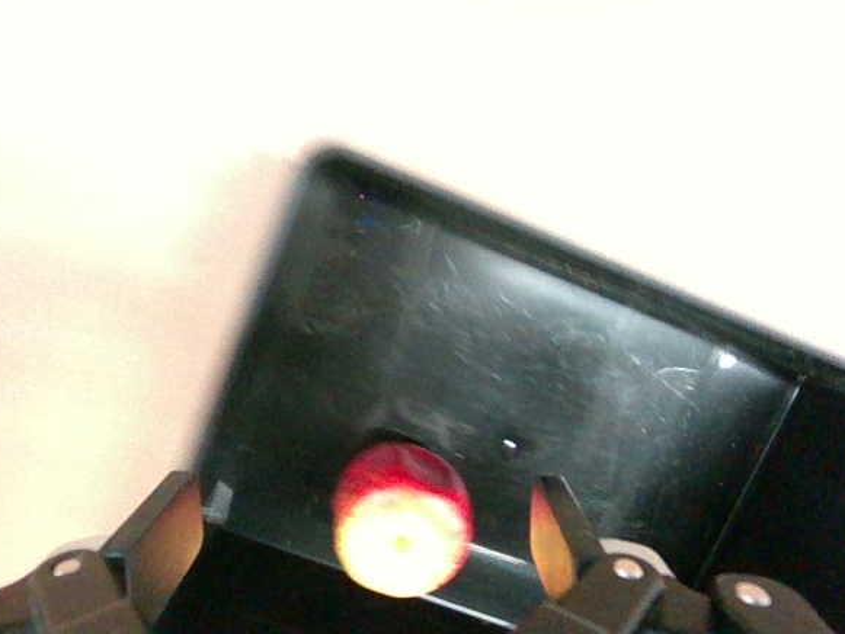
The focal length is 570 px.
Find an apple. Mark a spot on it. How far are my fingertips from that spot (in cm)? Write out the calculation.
Where the fingertips would meet: pixel (366, 504), depth ≈ 16.4 cm
Apple: pixel (402, 503), depth ≈ 27.5 cm
Forward = object depth - fingertip depth = 27.5 - 16.4 = 11.1 cm
Right of the fingertips ≈ 1.1 cm
Down from the fingertips ≈ 4.2 cm
Distance = sqrt(forward^2 + right^2 + down^2) = sqrt(11.1^2 + 1.1^2 + 4.2^2) = 11.9 cm
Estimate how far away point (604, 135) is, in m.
0.31
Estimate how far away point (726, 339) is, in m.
0.33
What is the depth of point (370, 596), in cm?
34.5
